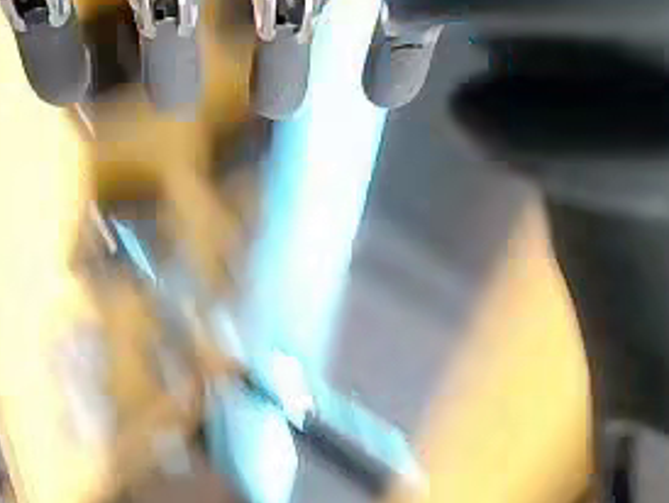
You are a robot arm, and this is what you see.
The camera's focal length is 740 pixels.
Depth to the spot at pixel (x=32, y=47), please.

14.4 cm

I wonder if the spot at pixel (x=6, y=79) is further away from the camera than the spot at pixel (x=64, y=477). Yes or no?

no

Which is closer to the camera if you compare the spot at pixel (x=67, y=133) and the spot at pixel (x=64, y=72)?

the spot at pixel (x=64, y=72)

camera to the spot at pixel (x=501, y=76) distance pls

6.9 cm

